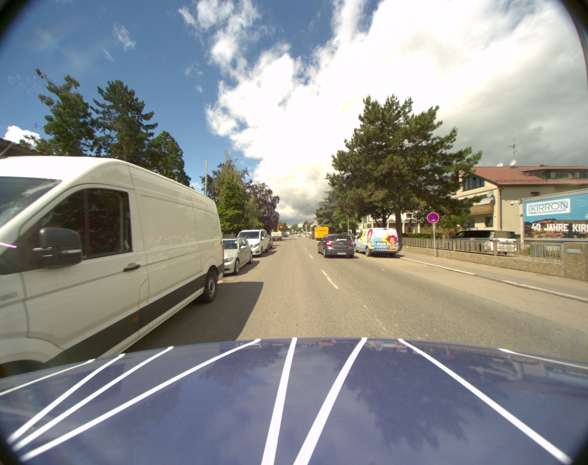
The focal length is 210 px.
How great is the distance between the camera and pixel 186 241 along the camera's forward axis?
150 inches

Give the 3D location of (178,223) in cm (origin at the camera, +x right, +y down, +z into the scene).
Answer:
(-206, -21, 366)

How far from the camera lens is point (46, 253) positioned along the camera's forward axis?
158 centimetres

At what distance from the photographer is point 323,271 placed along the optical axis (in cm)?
867

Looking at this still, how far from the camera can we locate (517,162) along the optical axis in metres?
26.6

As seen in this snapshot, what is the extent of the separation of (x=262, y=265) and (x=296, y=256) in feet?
13.1

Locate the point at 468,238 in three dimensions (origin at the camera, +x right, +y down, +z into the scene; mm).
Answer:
(14217, 335, 16983)

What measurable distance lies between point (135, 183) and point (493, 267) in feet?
40.5

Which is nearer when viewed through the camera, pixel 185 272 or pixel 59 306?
pixel 59 306

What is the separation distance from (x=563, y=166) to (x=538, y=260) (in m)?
35.8

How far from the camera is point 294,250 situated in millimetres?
18939

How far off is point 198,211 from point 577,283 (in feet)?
35.8

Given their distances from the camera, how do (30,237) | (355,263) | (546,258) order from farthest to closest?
1. (355,263)
2. (546,258)
3. (30,237)

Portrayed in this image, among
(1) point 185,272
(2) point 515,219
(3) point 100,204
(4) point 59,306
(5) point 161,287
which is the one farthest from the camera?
(2) point 515,219

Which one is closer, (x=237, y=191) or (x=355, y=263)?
(x=355, y=263)

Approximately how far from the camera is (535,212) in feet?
54.3

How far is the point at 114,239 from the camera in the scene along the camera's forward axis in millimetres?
2306

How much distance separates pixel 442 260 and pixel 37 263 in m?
14.0

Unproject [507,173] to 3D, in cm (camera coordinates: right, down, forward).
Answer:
(2623, -754, 2554)

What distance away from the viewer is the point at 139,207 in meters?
2.74

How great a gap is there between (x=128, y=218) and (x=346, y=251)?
9.72 metres

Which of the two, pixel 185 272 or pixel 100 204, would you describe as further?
pixel 185 272

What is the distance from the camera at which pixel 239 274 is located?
8711mm
